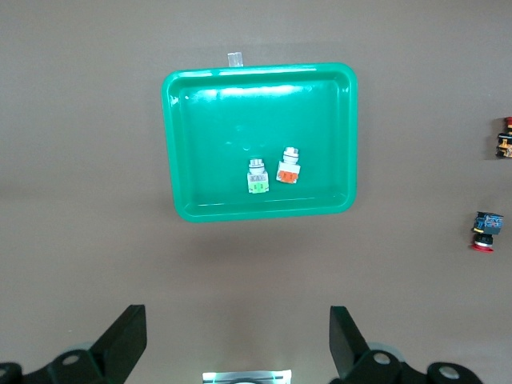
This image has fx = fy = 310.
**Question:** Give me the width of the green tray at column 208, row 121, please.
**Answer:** 333 millimetres, roughly.

